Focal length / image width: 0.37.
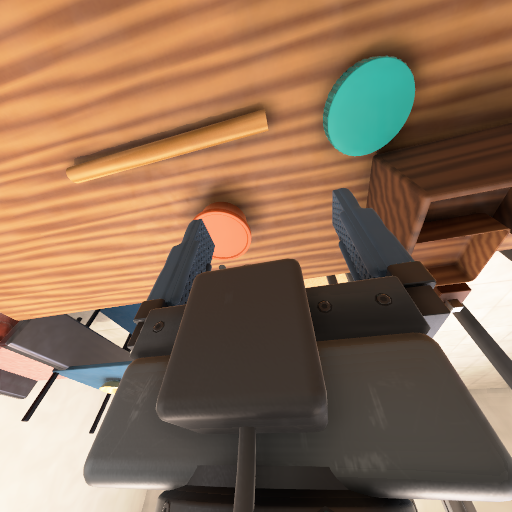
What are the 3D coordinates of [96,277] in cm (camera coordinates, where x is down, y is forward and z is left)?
(5.2, 49.4, 38.5)

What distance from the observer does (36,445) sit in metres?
2.398

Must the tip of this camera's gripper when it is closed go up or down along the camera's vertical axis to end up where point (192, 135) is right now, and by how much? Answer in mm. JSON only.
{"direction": "up", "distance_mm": 130}

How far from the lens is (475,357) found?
2700mm

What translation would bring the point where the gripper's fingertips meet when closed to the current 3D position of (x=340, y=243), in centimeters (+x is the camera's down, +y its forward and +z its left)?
(1.9, -2.3, -4.6)

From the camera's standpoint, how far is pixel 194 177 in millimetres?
324

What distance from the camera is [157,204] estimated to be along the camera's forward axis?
0.358m

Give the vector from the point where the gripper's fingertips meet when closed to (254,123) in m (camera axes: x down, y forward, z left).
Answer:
(-0.137, 0.098, 0.010)

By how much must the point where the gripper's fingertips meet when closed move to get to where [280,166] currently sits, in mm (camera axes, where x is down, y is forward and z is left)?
(-109, 155, -29)

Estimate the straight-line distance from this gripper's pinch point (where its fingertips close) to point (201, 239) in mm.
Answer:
51

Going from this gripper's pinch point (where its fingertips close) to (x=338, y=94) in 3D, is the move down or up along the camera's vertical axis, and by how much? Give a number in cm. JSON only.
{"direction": "up", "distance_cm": 15.6}

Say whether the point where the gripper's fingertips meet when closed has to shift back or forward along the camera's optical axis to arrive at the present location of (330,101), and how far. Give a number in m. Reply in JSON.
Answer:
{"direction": "forward", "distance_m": 0.087}

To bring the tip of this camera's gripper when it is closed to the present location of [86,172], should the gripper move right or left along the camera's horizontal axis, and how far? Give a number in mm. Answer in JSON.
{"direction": "left", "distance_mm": 255}

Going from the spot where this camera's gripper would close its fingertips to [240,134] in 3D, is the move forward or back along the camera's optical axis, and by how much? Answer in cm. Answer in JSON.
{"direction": "forward", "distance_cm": 10.7}

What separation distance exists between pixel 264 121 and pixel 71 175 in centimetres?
29.0

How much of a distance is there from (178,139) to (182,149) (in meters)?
0.012

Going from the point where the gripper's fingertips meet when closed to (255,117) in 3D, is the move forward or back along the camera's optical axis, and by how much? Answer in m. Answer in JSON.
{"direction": "forward", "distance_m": 0.096}

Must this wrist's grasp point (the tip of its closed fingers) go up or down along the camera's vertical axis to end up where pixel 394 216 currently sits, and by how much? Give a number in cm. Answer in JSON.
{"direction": "up", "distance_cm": 2.4}

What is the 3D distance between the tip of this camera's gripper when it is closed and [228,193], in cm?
20.9
